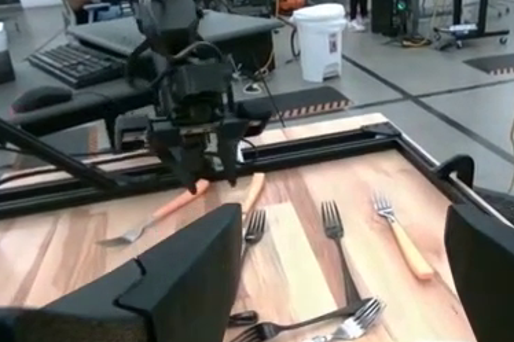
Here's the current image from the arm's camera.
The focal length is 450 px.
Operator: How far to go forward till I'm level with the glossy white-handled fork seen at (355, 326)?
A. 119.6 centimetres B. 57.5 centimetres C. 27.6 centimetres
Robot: C
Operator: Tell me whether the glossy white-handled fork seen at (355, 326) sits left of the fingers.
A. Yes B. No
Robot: B
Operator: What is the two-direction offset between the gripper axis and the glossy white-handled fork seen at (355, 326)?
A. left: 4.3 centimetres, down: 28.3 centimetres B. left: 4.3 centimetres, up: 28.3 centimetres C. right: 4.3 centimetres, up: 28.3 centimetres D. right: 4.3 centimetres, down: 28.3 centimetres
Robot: D
